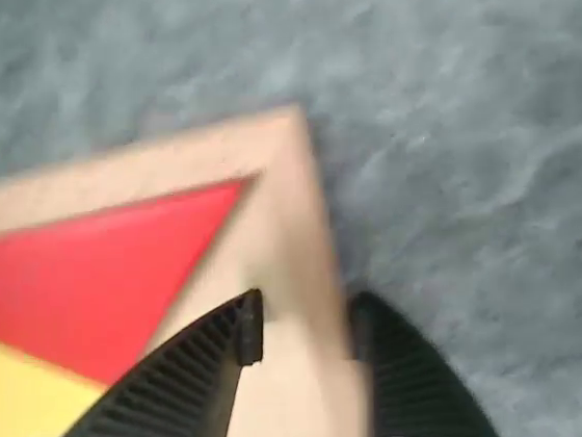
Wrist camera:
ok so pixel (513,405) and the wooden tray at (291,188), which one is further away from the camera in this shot The more distant is pixel (513,405).
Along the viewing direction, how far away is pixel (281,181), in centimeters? 10.7 centimeters or so.
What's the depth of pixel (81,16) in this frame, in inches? Looks like 3.6 inches.
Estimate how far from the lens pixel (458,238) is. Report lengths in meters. Pixel (458,238) sits about 0.114 meters away.
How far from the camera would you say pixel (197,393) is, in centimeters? Roughly 8.9 centimeters.
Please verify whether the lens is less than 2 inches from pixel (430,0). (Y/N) N
